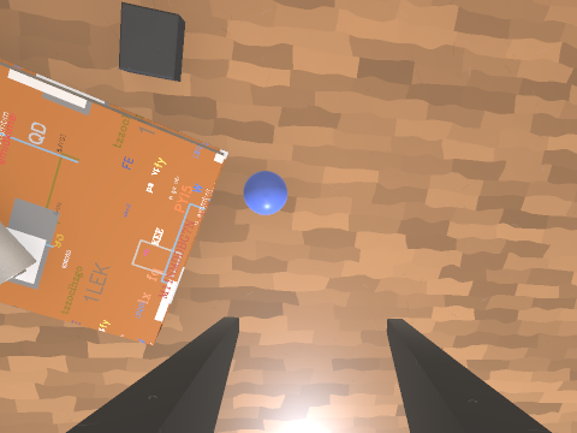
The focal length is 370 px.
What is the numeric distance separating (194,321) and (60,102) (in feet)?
0.54

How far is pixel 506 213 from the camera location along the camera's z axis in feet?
0.88

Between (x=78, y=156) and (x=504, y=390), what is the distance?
37.4cm

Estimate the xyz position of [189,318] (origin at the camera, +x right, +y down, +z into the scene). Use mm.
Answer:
(-72, 74, 273)

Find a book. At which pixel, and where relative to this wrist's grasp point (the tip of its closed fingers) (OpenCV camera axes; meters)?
(65, 191), offset (-0.135, -0.049, 0.102)

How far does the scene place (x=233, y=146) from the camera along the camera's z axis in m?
0.24

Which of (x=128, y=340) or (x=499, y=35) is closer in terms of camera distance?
(x=499, y=35)

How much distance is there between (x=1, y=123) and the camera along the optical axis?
20.8 cm

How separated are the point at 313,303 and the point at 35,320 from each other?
0.636 feet

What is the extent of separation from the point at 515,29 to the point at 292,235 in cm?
20.2

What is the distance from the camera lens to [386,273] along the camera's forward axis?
274 mm

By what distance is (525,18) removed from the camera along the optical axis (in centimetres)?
23.2

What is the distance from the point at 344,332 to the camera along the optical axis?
0.937 ft

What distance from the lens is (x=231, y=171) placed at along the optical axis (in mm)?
247

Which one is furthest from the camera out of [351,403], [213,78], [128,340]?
[351,403]

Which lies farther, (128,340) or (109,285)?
(128,340)

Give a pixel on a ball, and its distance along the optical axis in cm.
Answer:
(265, 193), 22.3 cm

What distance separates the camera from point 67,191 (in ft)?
0.72

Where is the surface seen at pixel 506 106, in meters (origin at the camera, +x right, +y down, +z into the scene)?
(0.152, -0.077, 0.246)

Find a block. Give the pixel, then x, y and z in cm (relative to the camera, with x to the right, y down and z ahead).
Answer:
[150,42], at (-7.5, -9.5, 20.6)
